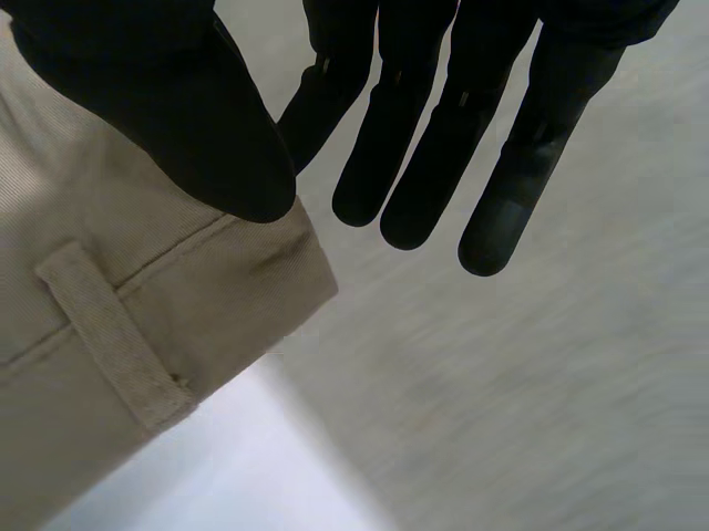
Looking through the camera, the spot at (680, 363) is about 49.7 cm away.
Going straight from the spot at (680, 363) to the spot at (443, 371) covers 26.9 cm.
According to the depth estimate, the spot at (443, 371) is 55.3 cm from the camera.
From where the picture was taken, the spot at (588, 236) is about 51.1 cm away.
